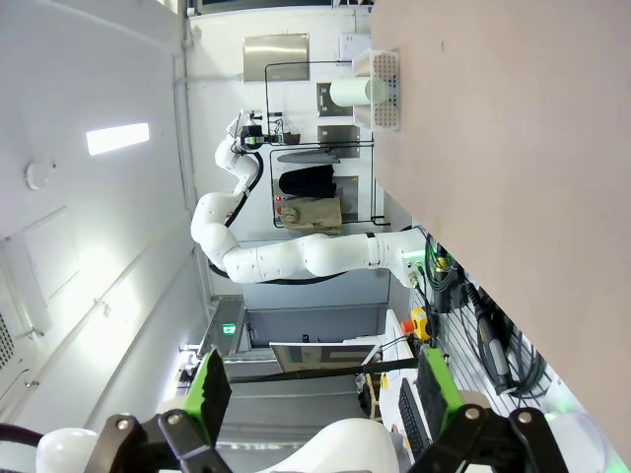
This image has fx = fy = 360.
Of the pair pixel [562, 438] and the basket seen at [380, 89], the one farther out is the basket seen at [380, 89].
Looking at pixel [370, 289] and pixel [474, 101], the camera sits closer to pixel [474, 101].
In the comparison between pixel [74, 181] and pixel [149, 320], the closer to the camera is pixel [74, 181].
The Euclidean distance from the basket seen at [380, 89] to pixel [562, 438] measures 821 mm.
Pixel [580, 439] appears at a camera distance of 344 mm.
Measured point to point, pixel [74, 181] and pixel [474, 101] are 2303 mm apart.
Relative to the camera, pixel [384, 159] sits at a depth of 1061 mm.
